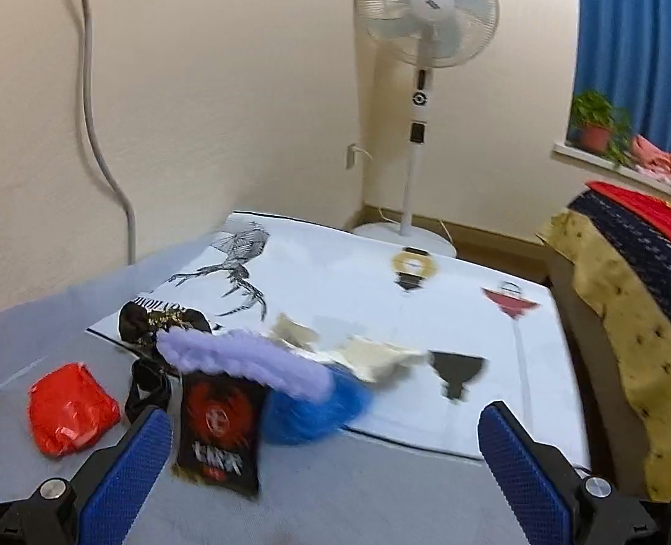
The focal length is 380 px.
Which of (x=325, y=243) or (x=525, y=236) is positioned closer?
(x=325, y=243)

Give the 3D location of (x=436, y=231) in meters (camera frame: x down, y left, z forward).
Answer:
(-0.173, -0.420, 1.538)

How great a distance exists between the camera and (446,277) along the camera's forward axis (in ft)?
1.554

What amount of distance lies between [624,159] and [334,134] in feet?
4.216

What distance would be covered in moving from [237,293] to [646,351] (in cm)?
60.5

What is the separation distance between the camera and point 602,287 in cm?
64.3

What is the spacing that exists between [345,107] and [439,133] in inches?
18.03

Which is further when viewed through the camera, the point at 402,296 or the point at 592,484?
the point at 402,296

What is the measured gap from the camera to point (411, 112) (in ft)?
3.891

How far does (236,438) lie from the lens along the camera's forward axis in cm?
20.5

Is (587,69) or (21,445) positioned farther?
(587,69)

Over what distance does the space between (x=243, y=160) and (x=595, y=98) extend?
1.629 meters

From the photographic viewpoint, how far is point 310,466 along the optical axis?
0.232m

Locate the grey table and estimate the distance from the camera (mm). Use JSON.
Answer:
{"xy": [336, 524], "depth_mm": 193}

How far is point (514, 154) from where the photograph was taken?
132.9cm

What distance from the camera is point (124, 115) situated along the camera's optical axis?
0.329 m

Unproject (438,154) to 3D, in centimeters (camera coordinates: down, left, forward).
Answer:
(-46.7, -40.4, 140.5)

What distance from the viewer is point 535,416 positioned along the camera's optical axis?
27.2cm
